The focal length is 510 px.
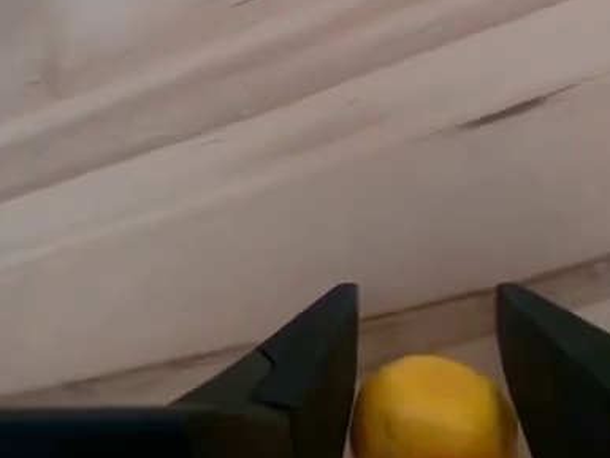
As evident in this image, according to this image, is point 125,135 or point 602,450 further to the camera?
point 125,135

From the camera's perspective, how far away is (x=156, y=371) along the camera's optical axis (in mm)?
128

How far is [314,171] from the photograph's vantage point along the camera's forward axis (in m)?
0.123

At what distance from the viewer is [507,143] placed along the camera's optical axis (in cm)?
11.0

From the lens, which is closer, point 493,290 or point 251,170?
point 493,290

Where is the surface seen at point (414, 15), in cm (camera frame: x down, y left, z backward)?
(-5.2, -2.7, -12.2)

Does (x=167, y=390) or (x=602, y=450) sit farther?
(x=167, y=390)

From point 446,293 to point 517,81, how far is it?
51 millimetres

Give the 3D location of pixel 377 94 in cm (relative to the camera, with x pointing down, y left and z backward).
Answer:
(-3.2, -1.8, -12.1)

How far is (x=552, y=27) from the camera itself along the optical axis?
110 mm

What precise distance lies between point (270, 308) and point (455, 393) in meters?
0.050

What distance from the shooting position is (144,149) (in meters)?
0.139

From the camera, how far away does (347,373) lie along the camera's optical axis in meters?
0.091

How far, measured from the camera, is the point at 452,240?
111mm

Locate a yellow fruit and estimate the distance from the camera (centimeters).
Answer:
[433,427], 8.4 centimeters

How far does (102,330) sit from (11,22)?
94mm

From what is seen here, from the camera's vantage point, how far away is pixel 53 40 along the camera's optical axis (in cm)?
15.4

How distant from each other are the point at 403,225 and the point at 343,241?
0.014 metres
